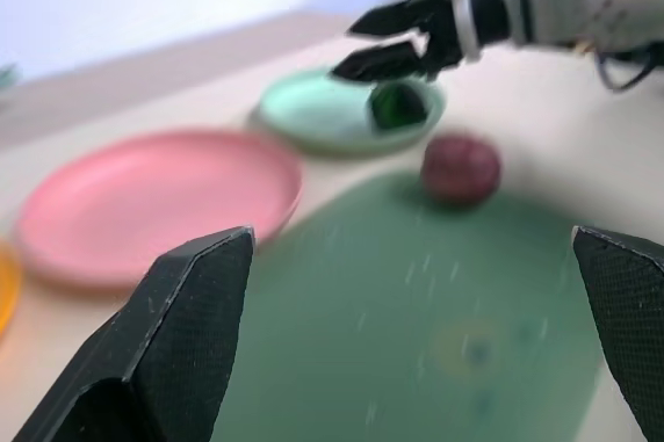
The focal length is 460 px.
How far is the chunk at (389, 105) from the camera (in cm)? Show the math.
Physical size ≈ 4.9 cm
Edges: (370, 110), (421, 99)
Apparent size = √((421 - 370)² + (110 - 99)²) = 52 px
Distance = focal length · physical size / apparent size = 460 · 4.9 / 52 = 43.3 cm
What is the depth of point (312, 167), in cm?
40.0
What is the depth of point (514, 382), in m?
0.226
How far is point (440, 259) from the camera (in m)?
0.299
